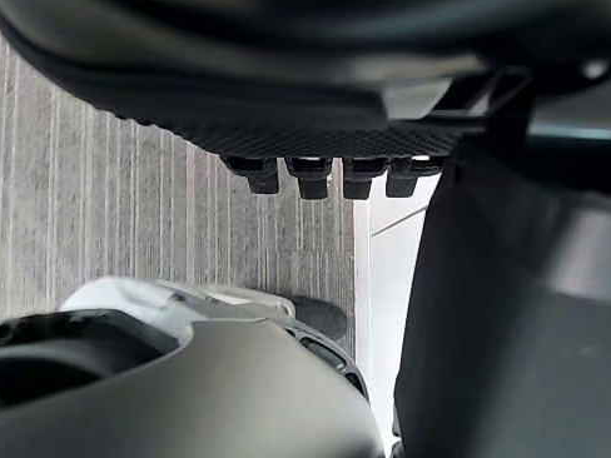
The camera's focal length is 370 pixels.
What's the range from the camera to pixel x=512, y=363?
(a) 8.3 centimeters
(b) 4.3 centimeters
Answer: (b) 4.3 centimeters
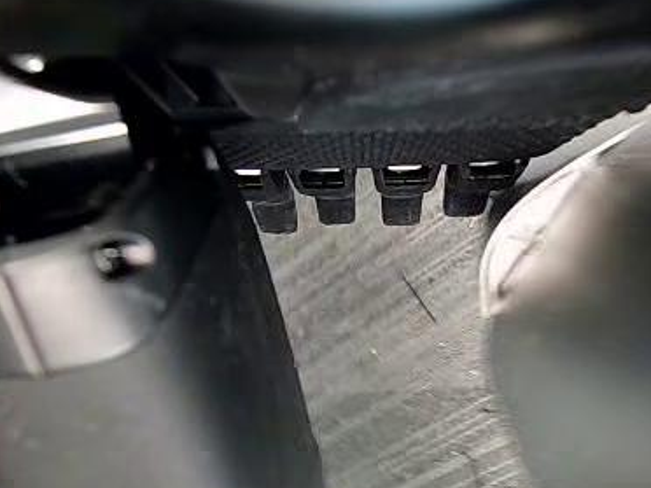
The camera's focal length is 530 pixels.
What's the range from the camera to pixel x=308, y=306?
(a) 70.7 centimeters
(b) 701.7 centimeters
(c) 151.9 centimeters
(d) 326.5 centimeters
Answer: (a) 70.7 centimeters
